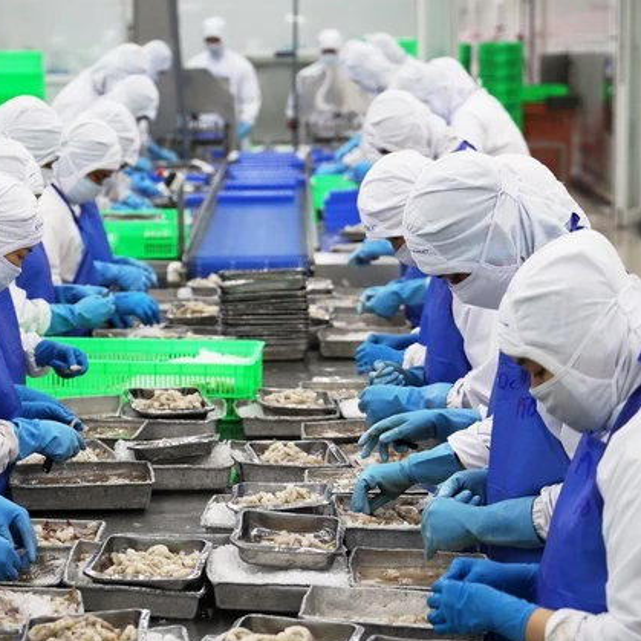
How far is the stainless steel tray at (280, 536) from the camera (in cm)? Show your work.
Endpoints: (230, 537), (343, 548)
Actual size ~ 23.0 cm
Apparent size = sqrt((343 - 230)**2 + (548 - 537)**2) = 114 px
Focal length ~ 1530 px
Distance = focal length * actual size / apparent size = 1530 * 23.0 / 114 = 308.7 cm
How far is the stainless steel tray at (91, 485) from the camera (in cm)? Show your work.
Endpoints: (9, 485), (153, 485)
Actual size ~ 33.3 cm
Apparent size = 153 - 9 = 144 px
Distance = focal length * actual size / apparent size = 1530 * 33.3 / 144 = 353.8 cm
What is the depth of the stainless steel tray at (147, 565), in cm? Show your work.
Endpoints: (87, 561), (205, 567)
Actual size ~ 24.2 cm
Apparent size = sqrt((205 - 87)**2 + (567 - 561)**2) = 118 px
Distance = focal length * actual size / apparent size = 1530 * 24.2 / 118 = 313.8 cm
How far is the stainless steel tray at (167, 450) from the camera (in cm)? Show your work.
Endpoints: (126, 448), (217, 440)
Actual size ~ 22.9 cm
Apparent size = sqrt((217 - 126)**2 + (448 - 440)**2) = 91 px
Distance = focal length * actual size / apparent size = 1530 * 22.9 / 91 = 385.0 cm
